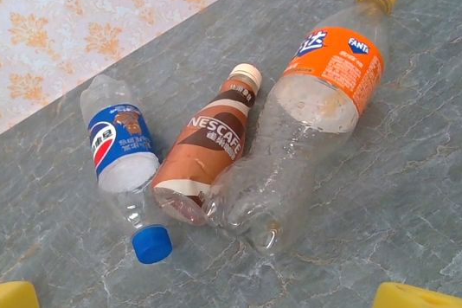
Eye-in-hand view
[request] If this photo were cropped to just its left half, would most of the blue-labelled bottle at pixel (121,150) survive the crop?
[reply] yes
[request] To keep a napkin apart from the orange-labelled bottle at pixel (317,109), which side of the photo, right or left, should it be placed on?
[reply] left
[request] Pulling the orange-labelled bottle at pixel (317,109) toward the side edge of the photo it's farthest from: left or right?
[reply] left
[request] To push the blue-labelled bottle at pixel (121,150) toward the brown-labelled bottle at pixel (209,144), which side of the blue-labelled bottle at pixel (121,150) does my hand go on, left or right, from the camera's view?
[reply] left
